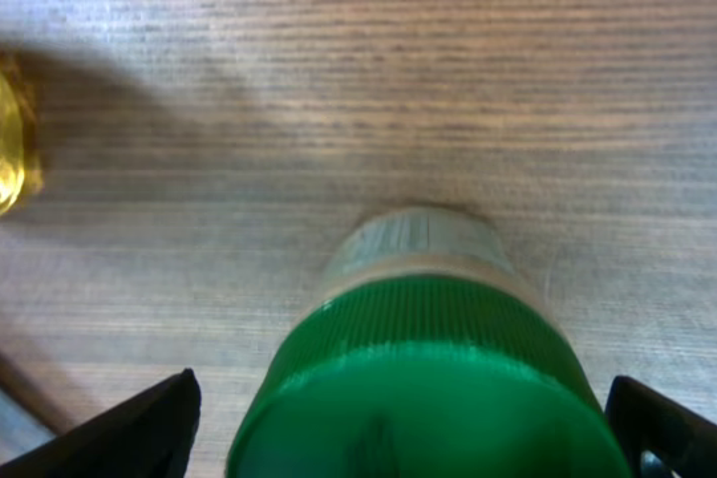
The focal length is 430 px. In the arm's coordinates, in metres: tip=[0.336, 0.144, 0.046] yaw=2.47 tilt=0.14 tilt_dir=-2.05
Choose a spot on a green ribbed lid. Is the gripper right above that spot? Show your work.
Green ribbed lid: pixel (420, 385)
Going straight down, the gripper lands at: (407, 293)
Error right in the image ≈ 0.003 m
Error up in the image ≈ 0.023 m (as if seen from straight overhead; perspective puts the point's pixel below the landing spot)
Image right, in the arm's axes = (cos(yaw), sin(yaw)) = (cos(2.47), sin(2.47)) = (-0.783, 0.622)
Image up, in the arm's axes = (-sin(yaw), cos(yaw)) = (-0.622, -0.783)
Move = error right · image right + error up · image up = 0.003 · (-0.783, 0.622) + 0.023 · (-0.622, -0.783) = (-0.017, -0.016) m
Goal = tip + move = (0.336, 0.144) + (-0.017, -0.016) = (0.319, 0.128) m
Length of the move = √((-0.017)² + (-0.016)²) = 0.023 m
Lined up (within 0.02 m)? 0.023 ≥ 0.02, so no
